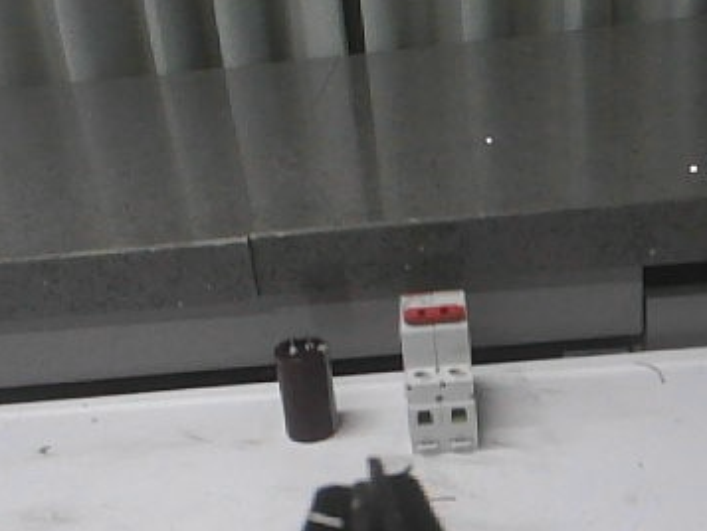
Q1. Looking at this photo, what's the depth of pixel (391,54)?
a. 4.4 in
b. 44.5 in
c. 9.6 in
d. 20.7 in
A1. b. 44.5 in

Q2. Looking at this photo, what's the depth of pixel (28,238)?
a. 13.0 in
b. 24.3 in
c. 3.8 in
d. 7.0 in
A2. b. 24.3 in

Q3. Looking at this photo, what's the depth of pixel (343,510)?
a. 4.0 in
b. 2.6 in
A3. a. 4.0 in

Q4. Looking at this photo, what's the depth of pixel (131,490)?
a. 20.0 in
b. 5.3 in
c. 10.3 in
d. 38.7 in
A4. a. 20.0 in

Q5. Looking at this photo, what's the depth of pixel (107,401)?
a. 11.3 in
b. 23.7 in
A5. b. 23.7 in

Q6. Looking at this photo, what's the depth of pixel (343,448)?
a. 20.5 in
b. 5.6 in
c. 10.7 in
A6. a. 20.5 in

